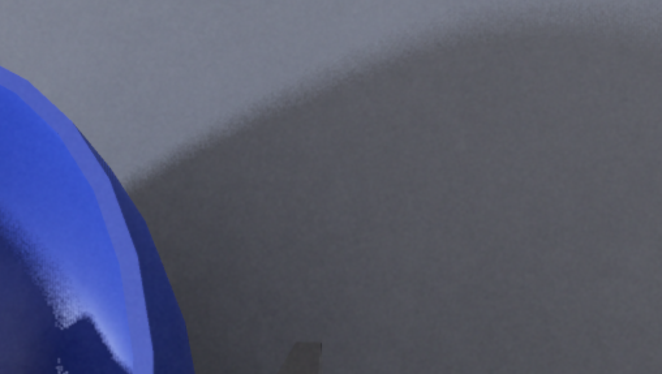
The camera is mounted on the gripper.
Of the two, the spot at pixel (619, 82) and the spot at pixel (280, 29), which one is farther back? Tell me briefly.
The farther one is the spot at pixel (280, 29).
At what distance from the camera does the spot at pixel (609, 227) appear? Tell me briefly.
0.152 meters.
farther from camera: the spot at pixel (577, 153) or the spot at pixel (61, 22)? Tell me briefly.
Farther: the spot at pixel (61, 22)
If I'm looking through this camera, how far away is the spot at pixel (200, 372)? Tell me briefly.
About 0.168 meters from the camera.
Measure how far the spot at pixel (577, 153) and the spot at pixel (280, 29) are from each other. Tell me briefly.
My estimate is 0.090 meters.
How far is the spot at pixel (489, 248) from me, looking through this camera? Tell me briefly.
Roughly 0.159 meters.
